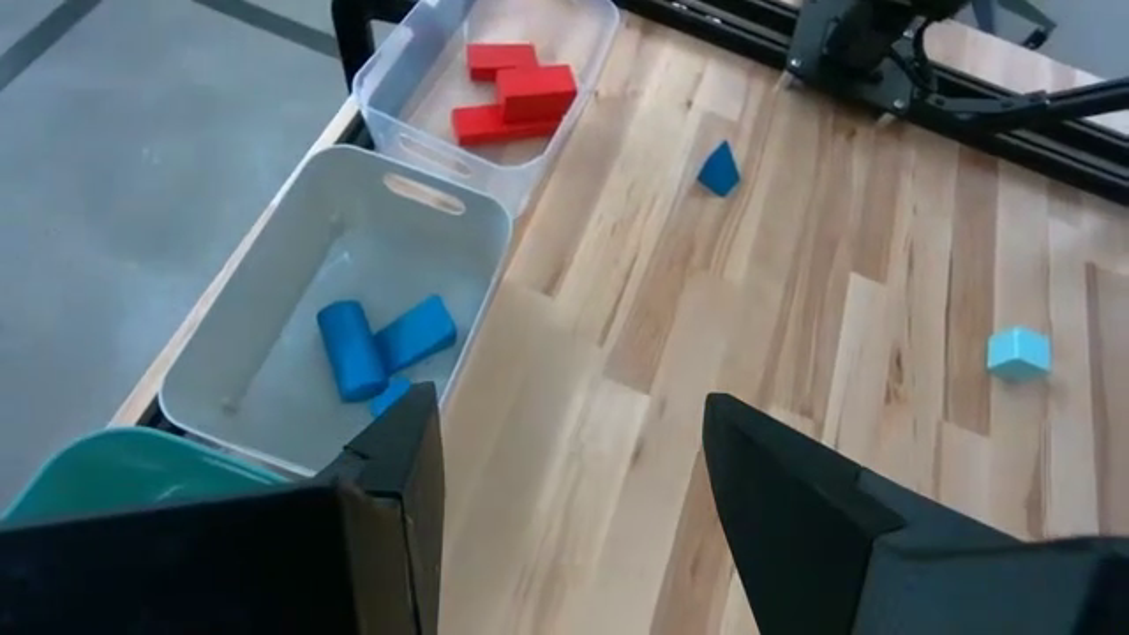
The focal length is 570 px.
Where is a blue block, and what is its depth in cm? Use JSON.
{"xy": [1016, 344], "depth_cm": 45.2}
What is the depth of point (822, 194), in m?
0.52
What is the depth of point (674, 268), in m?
0.47
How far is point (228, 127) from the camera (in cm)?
145.4
